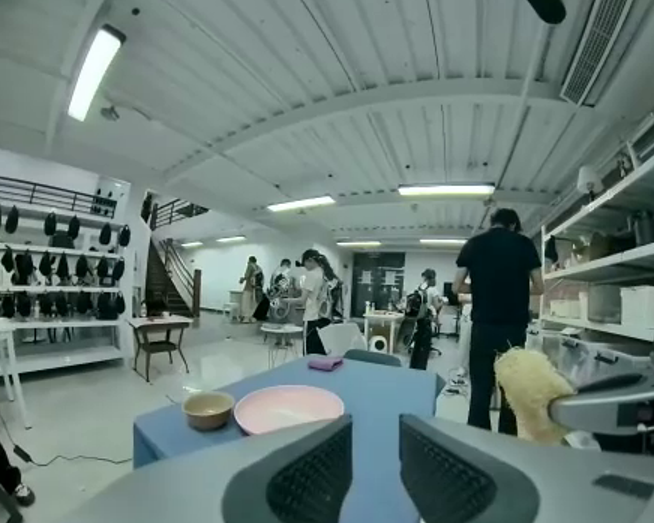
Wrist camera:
the spot at <254, 249> vs the spot at <371, 102> farther ... spot at <254, 249>
deeper of the spot at <345, 243> and the spot at <315, 162> ... spot at <345, 243>
camera-to-spot at <552, 171> distance (m) ... 2.0
distance from camera to the spot at <378, 376> (m) ... 0.7
range the spot at <552, 171> to the spot at <345, 243> (m) ... 3.9
the spot at <203, 376> depth estimate (m) ... 2.4
